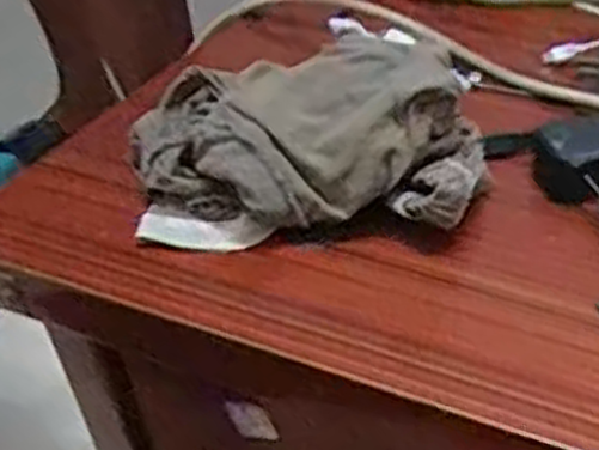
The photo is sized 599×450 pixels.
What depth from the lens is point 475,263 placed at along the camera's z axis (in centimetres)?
43.6

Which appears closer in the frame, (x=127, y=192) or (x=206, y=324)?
(x=206, y=324)

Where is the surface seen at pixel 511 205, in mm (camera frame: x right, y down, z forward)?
(107, -11, 472)

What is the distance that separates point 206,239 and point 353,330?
97 mm

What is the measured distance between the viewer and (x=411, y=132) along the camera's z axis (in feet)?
1.454

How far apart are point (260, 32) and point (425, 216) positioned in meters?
0.291

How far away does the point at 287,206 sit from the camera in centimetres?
45.1

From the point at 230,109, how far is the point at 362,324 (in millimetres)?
135

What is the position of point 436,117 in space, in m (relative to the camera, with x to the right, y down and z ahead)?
(0.065, -0.050, 0.450)

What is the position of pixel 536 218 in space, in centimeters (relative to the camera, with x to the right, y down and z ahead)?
(11.6, -0.4, 45.7)

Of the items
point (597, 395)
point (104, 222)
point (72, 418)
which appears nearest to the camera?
point (597, 395)

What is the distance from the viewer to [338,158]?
1.458 ft

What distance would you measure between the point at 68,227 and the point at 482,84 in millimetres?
248

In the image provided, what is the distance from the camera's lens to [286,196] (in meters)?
0.449

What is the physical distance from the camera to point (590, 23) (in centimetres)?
64.0

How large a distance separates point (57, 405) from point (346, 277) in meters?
1.121

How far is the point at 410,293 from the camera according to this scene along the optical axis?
0.417 m

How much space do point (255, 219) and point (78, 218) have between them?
0.293 feet

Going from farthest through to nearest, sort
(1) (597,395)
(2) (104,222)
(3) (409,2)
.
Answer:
(3) (409,2) > (2) (104,222) > (1) (597,395)

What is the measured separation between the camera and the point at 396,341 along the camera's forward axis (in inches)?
15.56

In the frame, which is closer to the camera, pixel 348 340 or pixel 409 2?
pixel 348 340

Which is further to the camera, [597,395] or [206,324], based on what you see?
[206,324]

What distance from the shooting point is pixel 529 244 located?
44.0cm
